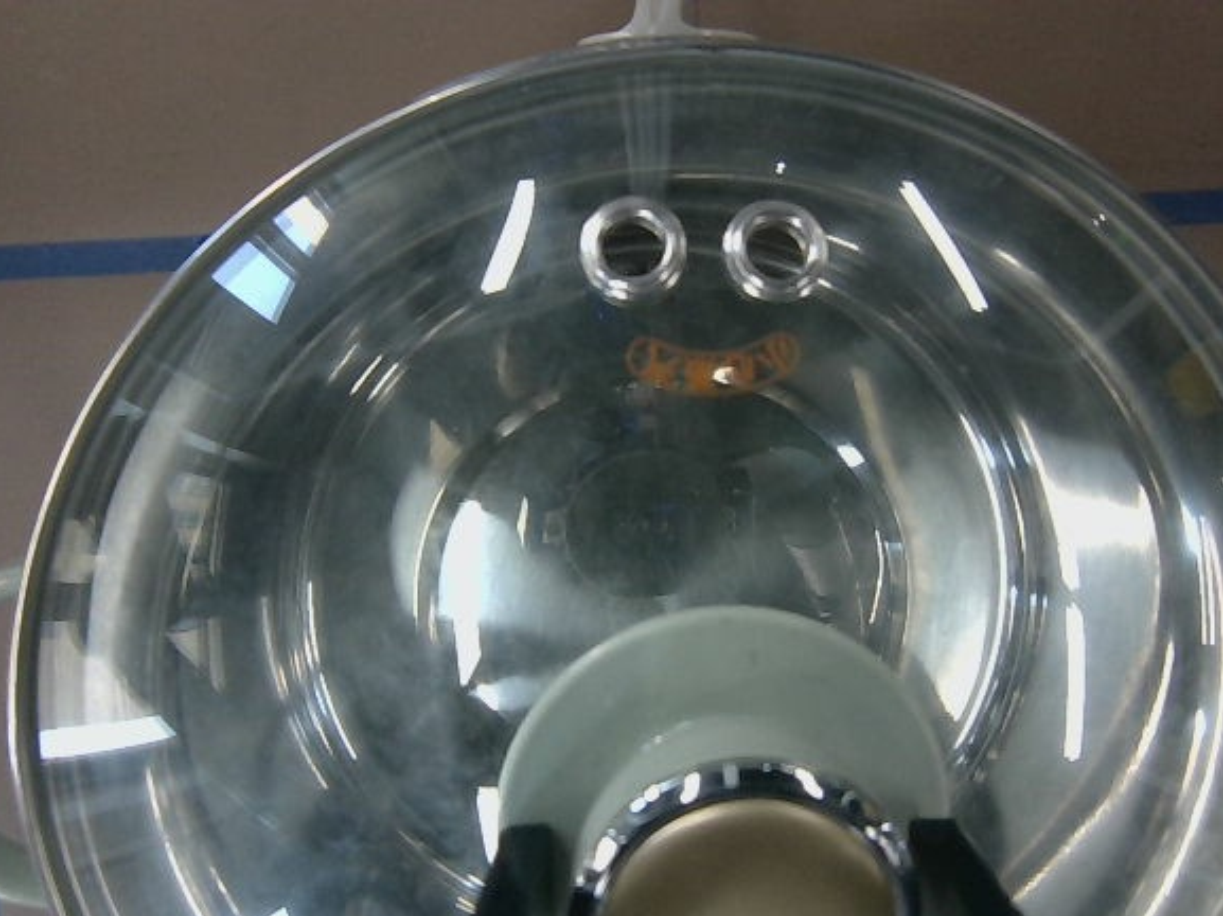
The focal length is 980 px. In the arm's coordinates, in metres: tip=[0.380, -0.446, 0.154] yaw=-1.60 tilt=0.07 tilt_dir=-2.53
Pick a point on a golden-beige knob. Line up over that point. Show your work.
Golden-beige knob: pixel (740, 912)
Where the gripper would land: (729, 870)
Error right in the picture ≈ -0.002 m
Error up in the picture ≈ 0.015 m (as if seen from straight overhead; perspective puts the point's pixel below the landing spot)
Picture right, in the arm's axes = (cos(yaw), sin(yaw)) = (cos(-1.60), sin(-1.60)) = (-0.029, -1.000)
Picture up, in the arm's axes = (-sin(yaw), cos(yaw)) = (1.000, -0.029)
Move = error right × picture right + error up × picture up = -0.002 × (-0.029, -1.000) + 0.015 × (1.000, -0.029) = (0.015, 0.002) m
New position = tip + move = (0.380, -0.446) + (0.015, 0.002) = (0.395, -0.444) m
Length of the move = √(0.015² + 0.002²) = 0.015 m
Lined up before moving (within 0.02 m)? 0.015 < 0.02, so yes
